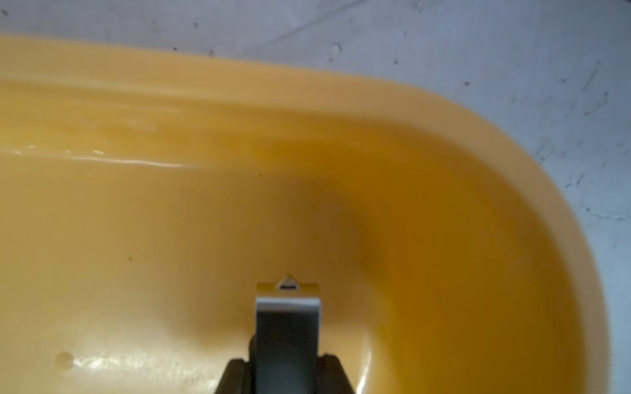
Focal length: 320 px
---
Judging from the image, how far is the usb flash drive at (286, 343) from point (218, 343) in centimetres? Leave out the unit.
4.5
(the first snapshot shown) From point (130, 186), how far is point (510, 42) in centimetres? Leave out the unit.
14.0
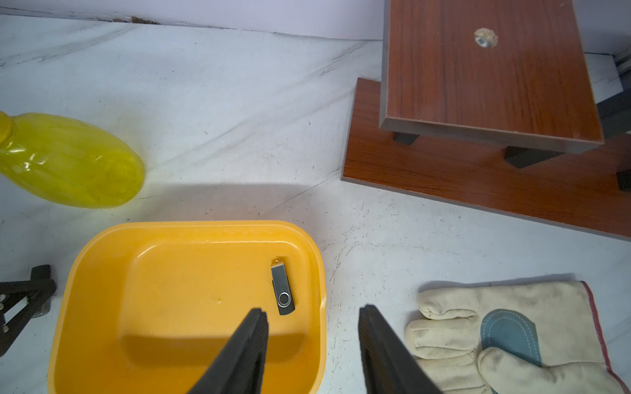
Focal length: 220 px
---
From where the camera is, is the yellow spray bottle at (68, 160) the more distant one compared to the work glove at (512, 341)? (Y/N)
N
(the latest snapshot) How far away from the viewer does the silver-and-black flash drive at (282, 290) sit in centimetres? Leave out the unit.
26.3
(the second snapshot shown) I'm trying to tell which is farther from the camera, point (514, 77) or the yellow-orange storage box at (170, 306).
yellow-orange storage box at (170, 306)
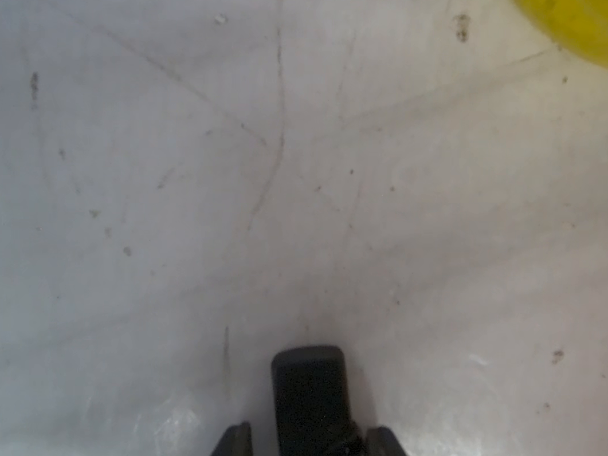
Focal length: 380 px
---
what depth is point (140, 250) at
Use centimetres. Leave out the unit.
8.9
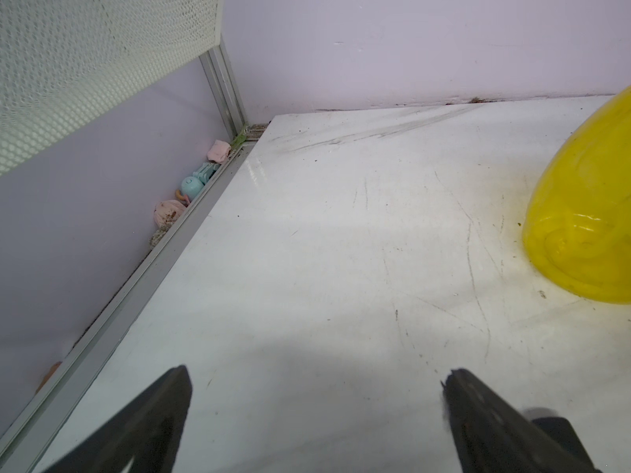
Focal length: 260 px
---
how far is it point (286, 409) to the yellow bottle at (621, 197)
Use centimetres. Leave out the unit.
20.6
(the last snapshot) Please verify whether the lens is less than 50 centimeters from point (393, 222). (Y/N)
Y
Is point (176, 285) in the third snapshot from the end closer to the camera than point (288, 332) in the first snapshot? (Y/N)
N
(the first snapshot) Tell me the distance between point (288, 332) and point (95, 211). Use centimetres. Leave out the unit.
7.1
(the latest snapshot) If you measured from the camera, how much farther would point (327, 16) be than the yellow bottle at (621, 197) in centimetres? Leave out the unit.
20.8
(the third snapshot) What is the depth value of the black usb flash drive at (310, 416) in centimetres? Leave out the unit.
8.5
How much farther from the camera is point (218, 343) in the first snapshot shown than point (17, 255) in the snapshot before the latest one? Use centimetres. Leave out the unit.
2.1
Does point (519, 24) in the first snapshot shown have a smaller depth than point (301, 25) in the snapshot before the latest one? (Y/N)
N
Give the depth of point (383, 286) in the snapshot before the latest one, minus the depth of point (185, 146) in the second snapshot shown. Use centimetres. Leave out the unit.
-22.6
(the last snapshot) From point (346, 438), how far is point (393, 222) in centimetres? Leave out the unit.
15.6
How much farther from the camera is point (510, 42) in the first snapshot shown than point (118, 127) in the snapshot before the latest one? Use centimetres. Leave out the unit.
3.8
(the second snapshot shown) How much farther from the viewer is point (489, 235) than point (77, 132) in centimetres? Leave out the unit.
7.6
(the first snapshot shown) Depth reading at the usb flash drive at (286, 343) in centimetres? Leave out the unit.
7.7
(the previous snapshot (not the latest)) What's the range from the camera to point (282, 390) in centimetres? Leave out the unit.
8.5
